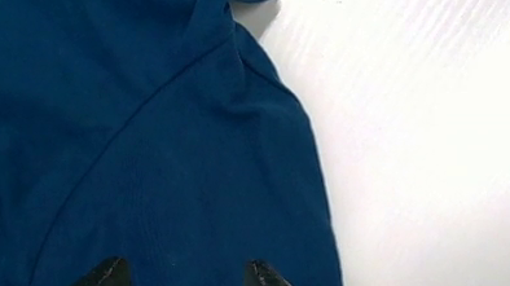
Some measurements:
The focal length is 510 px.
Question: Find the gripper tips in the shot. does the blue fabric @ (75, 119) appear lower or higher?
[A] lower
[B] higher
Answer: [B] higher

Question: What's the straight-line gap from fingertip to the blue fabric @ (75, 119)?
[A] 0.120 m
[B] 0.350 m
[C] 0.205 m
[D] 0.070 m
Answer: [A] 0.120 m

